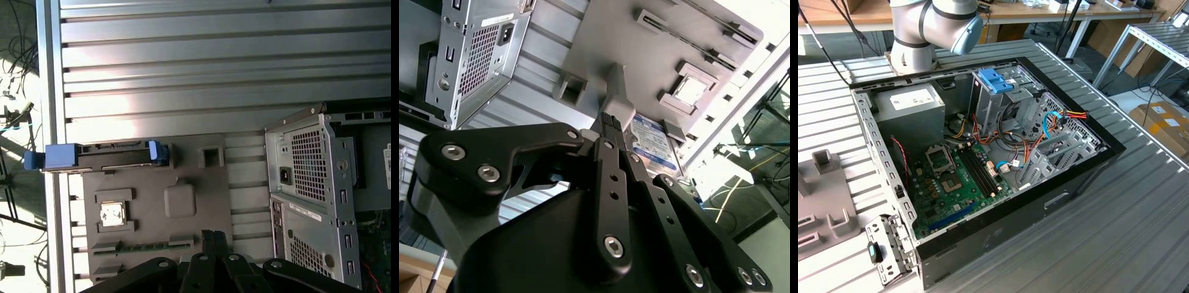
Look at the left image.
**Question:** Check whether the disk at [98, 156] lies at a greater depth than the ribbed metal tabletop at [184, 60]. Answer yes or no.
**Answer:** no

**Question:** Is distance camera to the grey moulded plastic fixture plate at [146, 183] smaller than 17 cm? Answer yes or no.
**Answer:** no

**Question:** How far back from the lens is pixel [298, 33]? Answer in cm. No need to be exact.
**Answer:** 39

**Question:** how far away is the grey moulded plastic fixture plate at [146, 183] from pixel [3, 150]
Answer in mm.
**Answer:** 1179

